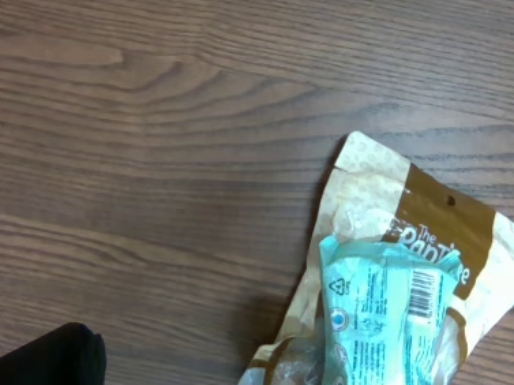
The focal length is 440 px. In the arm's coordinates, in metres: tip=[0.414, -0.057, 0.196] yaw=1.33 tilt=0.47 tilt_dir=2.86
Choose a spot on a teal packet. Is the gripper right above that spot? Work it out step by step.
Teal packet: pixel (386, 288)
Spot straight below the gripper: (299, 248)
Gap right in the image: about 0.048 m
Gap up in the image: about -0.015 m
Image right, in the arm's axes = (cos(yaw), sin(yaw)) = (cos(1.33), sin(1.33)) = (0.238, 0.971)
Image up, in the arm's axes = (-sin(yaw), cos(yaw)) = (-0.971, 0.238)
Move = gap right * image right + gap up * image up = 0.048 * (0.238, 0.971) + (-0.015) * (-0.971, 0.238) = (0.026, 0.043) m
Target = tip + move = (0.414, -0.057) + (0.026, 0.043) = (0.440, -0.014) m
Distance to move = sqrt(0.026^2 + 0.043^2) = 0.050 m
Lined up (within 0.02 m)? 0.050 >= 0.02, so no
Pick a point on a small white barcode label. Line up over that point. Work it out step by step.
Small white barcode label: pixel (423, 287)
Spot straight below the gripper: (299, 248)
Gap right in the image: about 0.068 m
Gap up in the image: about -0.014 m
Image right, in the arm's axes = (cos(yaw), sin(yaw)) = (cos(1.33), sin(1.33)) = (0.238, 0.971)
Image up, in the arm's axes = (-sin(yaw), cos(yaw)) = (-0.971, 0.238)
Move = gap right * image right + gap up * image up = 0.068 * (0.238, 0.971) + (-0.014) * (-0.971, 0.238) = (0.030, 0.063) m
Target = tip + move = (0.414, -0.057) + (0.030, 0.063) = (0.444, 0.006) m
Distance to move = sqrt(0.030^2 + 0.063^2) = 0.070 m
Lined up to begin with (within 0.02 m)? 0.070 >= 0.02, so no
